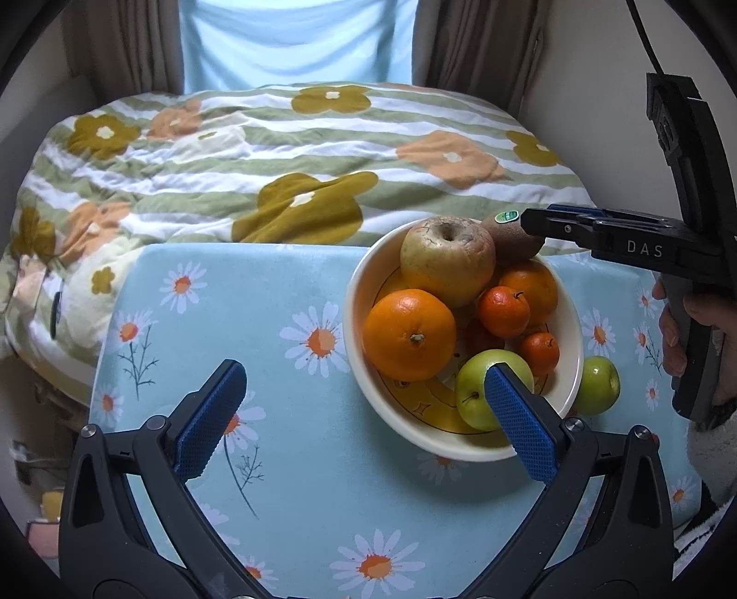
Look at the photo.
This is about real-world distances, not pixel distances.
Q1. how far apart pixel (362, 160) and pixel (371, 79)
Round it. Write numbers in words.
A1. Eighty-seven centimetres.

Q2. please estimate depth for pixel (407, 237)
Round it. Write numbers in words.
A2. Twenty centimetres.

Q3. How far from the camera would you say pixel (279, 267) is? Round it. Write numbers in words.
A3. Twenty-four centimetres.

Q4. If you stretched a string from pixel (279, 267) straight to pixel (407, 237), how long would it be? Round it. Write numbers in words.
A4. Twelve centimetres.

